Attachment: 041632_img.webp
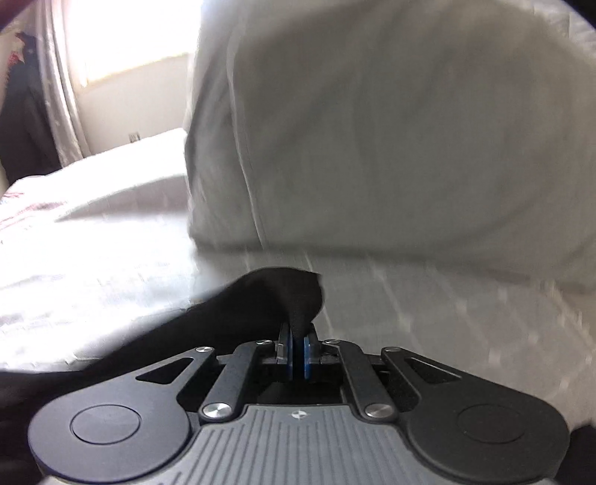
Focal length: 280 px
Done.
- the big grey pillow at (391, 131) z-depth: 0.189 m
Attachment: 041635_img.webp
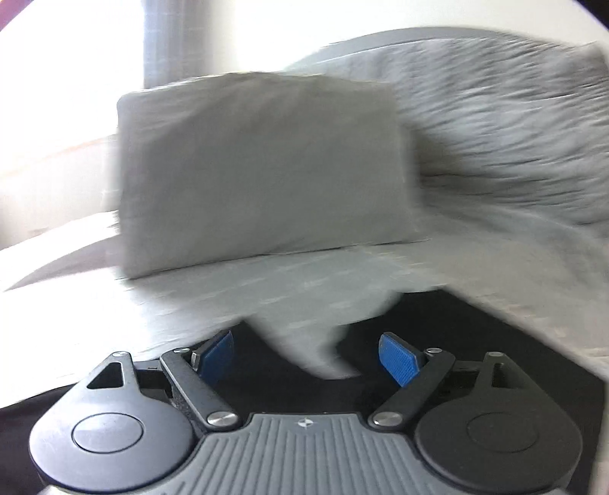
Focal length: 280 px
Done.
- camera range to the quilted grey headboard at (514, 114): 0.520 m
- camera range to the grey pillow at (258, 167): 0.451 m
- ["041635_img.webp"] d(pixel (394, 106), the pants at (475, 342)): 0.505 m
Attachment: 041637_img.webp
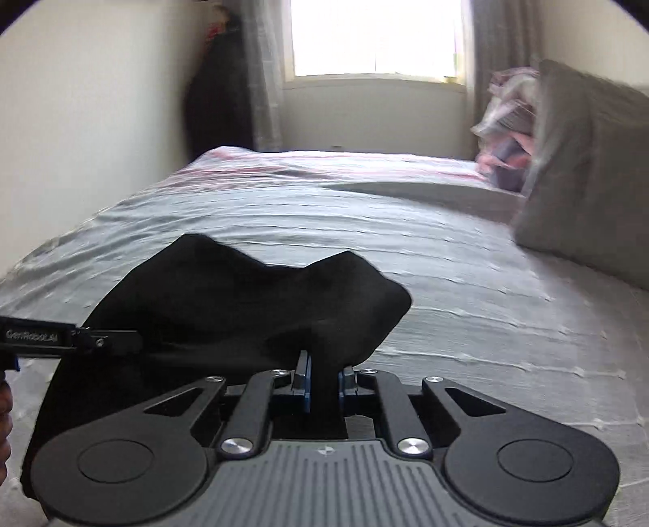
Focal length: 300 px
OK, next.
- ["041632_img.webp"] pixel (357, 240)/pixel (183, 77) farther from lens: Pixel (183, 77)
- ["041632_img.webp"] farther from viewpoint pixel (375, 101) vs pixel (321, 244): Pixel (321, 244)
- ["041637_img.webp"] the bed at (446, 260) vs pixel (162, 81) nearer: The bed at (446, 260)
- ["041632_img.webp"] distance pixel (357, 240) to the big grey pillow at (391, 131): 0.115 m
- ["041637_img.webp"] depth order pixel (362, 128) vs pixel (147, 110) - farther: Pixel (362, 128)
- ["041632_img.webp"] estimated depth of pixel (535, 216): 0.205 m
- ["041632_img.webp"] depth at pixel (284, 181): 0.232 m
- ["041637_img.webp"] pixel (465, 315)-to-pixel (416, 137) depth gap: 1.729 m
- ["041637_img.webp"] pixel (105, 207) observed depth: 1.325 m
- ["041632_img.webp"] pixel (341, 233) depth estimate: 0.265 m
